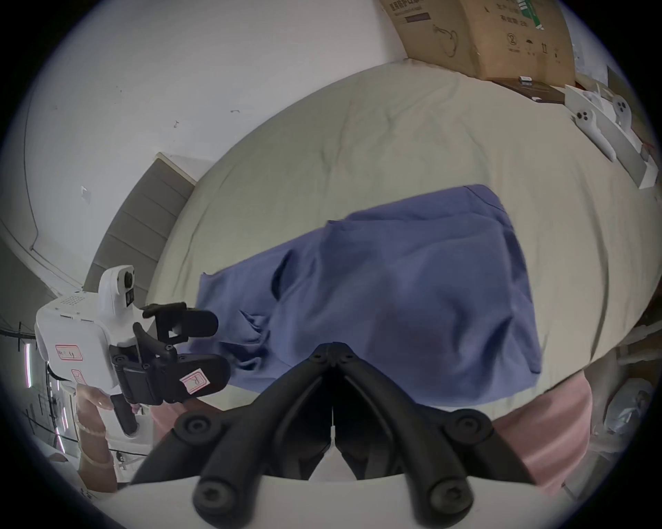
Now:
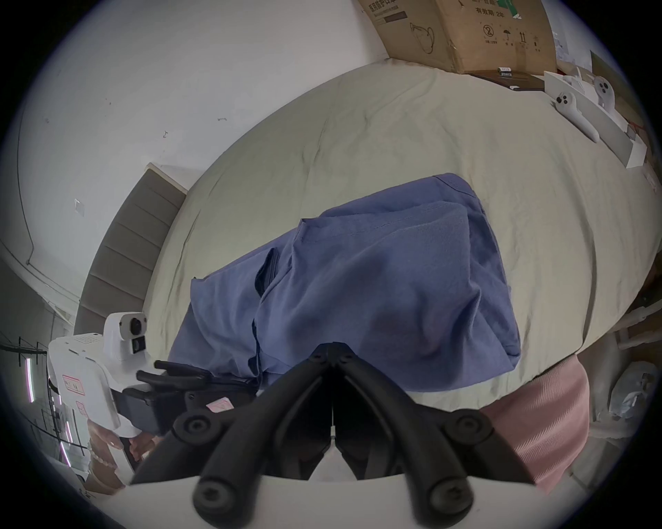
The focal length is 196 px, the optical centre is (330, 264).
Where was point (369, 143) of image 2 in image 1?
[393, 145]
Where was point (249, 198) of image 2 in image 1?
[264, 194]
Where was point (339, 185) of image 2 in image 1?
[364, 187]
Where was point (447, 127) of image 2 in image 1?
[473, 135]
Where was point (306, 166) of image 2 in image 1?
[327, 164]
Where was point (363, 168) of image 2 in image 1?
[389, 171]
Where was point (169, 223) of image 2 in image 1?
[176, 214]
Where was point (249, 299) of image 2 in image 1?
[262, 300]
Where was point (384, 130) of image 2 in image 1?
[409, 133]
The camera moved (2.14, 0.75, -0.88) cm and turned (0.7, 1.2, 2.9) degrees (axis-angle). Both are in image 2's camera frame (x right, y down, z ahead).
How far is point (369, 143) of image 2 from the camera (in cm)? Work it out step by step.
Same point in image 1: (393, 145)
Lens distortion: too large to triangulate
Estimated depth ≈ 26.7 cm
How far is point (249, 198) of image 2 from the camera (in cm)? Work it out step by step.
Same point in image 1: (264, 194)
Lens distortion: too large to triangulate
Estimated depth ≈ 37.8 cm
